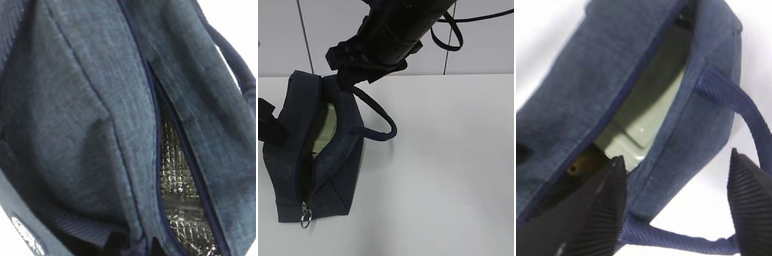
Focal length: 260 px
The lid seen at <648, 120>, left of the hand or right of it?
A) left B) right

A

How far from the camera would you say the lid seen at <648, 120> is?
A) 11 centimetres B) 5 centimetres C) 23 centimetres

C

